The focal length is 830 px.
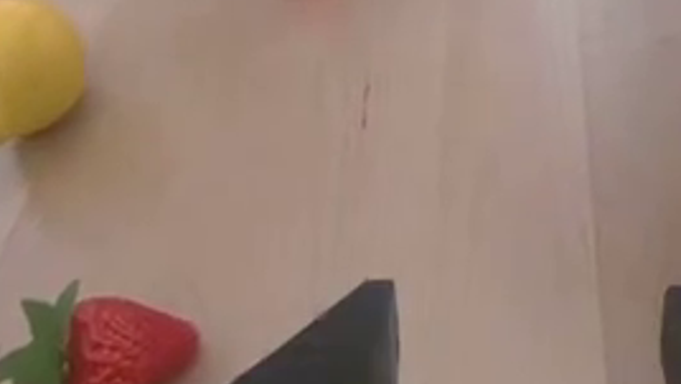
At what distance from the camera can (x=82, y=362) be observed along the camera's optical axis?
220 millimetres

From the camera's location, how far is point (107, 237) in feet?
0.906

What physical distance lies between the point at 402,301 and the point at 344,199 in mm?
44

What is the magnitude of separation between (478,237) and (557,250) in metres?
0.024

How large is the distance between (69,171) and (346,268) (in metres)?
0.111

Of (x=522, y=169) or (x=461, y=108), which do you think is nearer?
(x=522, y=169)

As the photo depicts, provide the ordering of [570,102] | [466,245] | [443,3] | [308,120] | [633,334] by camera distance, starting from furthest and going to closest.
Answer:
[443,3]
[308,120]
[570,102]
[466,245]
[633,334]

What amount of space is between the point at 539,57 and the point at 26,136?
0.614ft

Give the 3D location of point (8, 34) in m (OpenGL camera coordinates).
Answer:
(-0.109, 0.052, -0.292)

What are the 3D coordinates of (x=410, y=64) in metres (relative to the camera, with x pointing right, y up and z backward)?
(0.026, 0.046, -0.299)

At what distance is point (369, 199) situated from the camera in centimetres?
26.3

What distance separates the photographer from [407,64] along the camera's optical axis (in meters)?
0.299

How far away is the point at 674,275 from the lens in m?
0.222

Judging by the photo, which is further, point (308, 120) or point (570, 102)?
point (308, 120)

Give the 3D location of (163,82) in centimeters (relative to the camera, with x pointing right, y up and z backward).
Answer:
(-6.4, 4.1, -32.0)

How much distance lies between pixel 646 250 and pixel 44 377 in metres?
0.166

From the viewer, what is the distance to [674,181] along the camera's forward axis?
0.792ft

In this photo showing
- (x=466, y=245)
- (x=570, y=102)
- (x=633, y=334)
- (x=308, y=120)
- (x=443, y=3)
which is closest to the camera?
(x=633, y=334)

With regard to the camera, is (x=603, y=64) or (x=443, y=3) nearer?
(x=603, y=64)

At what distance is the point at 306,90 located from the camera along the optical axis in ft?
0.988

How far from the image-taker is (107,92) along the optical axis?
0.323 m

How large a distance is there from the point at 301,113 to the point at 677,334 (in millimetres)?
209

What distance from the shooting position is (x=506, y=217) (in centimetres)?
24.7
